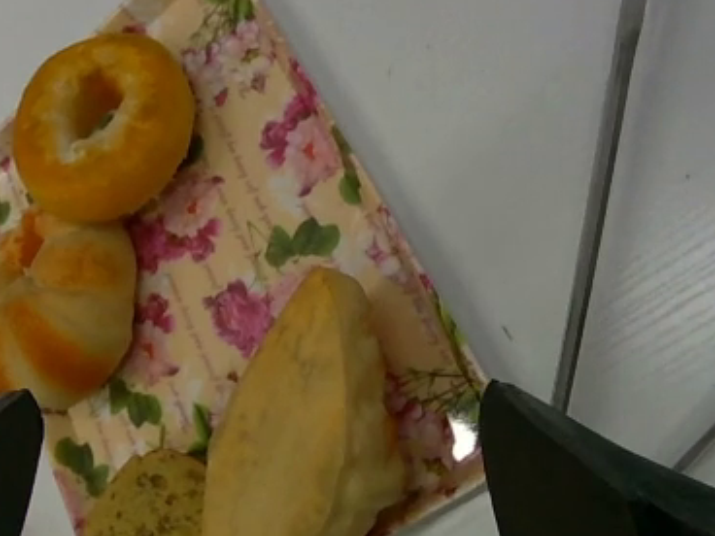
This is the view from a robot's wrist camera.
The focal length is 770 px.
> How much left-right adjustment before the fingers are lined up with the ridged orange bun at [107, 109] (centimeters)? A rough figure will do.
left by 8
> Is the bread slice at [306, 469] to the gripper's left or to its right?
right
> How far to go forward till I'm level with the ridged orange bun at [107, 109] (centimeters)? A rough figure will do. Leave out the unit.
23
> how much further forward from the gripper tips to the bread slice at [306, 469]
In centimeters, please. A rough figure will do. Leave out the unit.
5
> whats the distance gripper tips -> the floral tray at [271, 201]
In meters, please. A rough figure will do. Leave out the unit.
0.21
